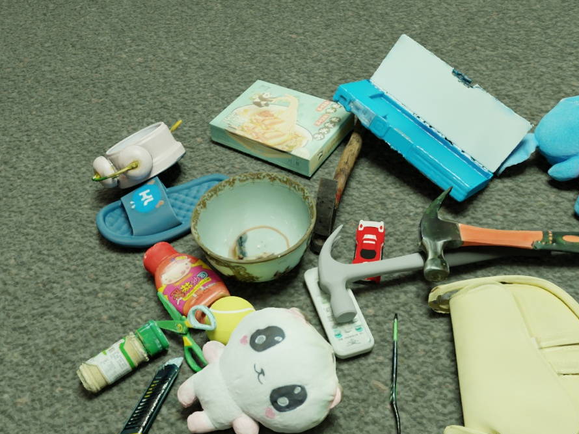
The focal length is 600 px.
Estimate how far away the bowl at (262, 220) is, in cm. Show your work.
Edge pixels: (190, 222), (315, 222)
Actual size: about 16.4 cm
Size in the image = 315 - 190 = 125 px
Depth = focal length * actual size / size in the image = 600 * 16.4 / 125 = 78.7 cm
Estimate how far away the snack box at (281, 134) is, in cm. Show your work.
Edge pixels: (210, 128), (353, 117)
Actual size: about 23.6 cm
Size in the image = sqrt((353 - 210)^2 + (128 - 117)^2) = 143 px
Depth = focal length * actual size / size in the image = 600 * 23.6 / 143 = 99.0 cm
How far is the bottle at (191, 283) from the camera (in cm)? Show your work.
Edge pixels: (151, 246), (209, 306)
Actual size: about 11.0 cm
Size in the image = sqrt((209 - 151)^2 + (306 - 246)^2) = 83 px
Depth = focal length * actual size / size in the image = 600 * 11.0 / 83 = 79.5 cm
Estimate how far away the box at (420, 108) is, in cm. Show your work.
Edge pixels: (351, 82), (484, 187)
Actual size: about 24.2 cm
Size in the image = sqrt((484 - 351)^2 + (187 - 82)^2) = 169 px
Depth = focal length * actual size / size in the image = 600 * 24.2 / 169 = 85.9 cm
